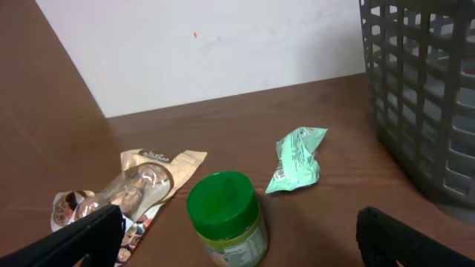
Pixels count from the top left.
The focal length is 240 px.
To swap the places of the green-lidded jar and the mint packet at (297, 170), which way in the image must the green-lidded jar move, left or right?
Right

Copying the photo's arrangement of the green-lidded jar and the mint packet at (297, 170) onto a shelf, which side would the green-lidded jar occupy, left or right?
Left

